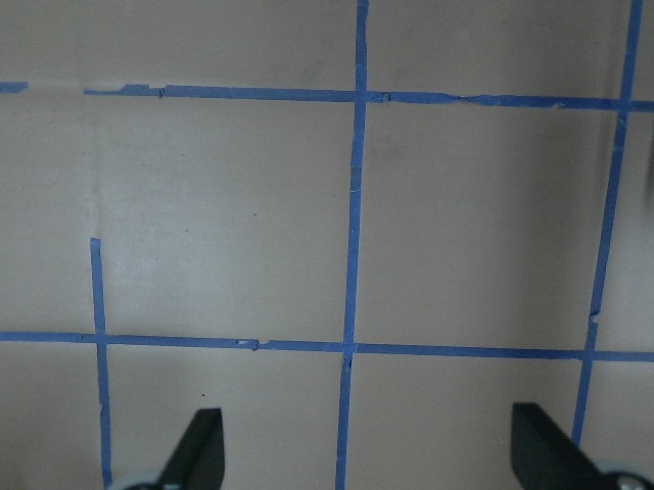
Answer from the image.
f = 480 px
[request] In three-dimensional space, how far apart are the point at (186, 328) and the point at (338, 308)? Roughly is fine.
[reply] I'd say 6 in.
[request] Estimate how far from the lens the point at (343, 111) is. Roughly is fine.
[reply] 17 in.
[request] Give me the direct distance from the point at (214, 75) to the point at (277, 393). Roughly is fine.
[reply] I'd say 12 in.
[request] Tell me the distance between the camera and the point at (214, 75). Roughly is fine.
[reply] 17 in or so.
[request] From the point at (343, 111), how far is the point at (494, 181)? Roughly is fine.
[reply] ~6 in
